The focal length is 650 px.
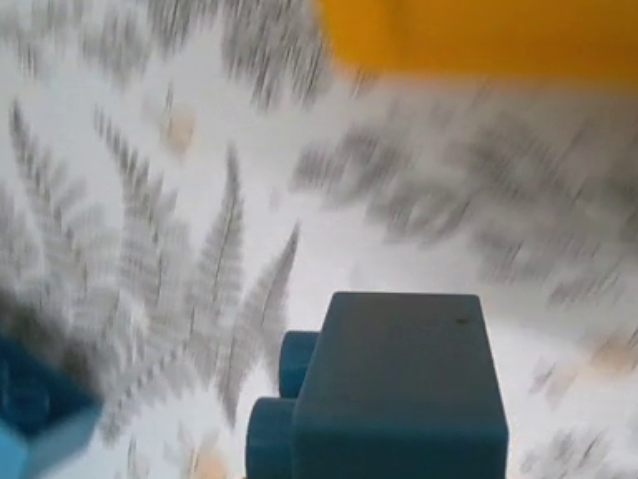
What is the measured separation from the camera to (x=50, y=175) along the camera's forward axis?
0.655 ft

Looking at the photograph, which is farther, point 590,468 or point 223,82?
point 223,82

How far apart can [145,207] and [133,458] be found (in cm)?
7.9

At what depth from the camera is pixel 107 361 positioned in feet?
0.661

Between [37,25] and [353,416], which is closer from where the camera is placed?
[353,416]

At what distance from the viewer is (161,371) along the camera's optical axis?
7.69 inches

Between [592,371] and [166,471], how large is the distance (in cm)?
12.8

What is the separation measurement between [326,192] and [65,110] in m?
0.083

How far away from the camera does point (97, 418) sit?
0.204 m

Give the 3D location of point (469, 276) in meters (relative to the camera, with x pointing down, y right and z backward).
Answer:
(0.009, 0.038, -0.161)

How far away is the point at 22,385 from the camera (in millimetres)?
196

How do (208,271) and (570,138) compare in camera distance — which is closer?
(570,138)

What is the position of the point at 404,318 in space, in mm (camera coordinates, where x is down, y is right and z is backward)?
(10, 11, -82)

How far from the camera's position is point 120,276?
196 millimetres

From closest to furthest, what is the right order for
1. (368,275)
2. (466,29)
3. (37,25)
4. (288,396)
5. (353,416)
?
1. (353,416)
2. (288,396)
3. (466,29)
4. (368,275)
5. (37,25)

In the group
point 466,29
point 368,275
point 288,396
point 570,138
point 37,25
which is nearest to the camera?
point 288,396

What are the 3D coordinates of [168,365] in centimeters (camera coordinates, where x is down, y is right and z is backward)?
(3.7, -4.4, -19.4)

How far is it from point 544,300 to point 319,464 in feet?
0.360

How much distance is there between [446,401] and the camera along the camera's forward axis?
6.2 centimetres

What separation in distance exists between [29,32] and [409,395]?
0.179 metres

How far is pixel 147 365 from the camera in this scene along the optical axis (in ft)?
0.646

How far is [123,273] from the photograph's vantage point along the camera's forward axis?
7.70 inches

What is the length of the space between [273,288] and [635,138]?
0.099 m
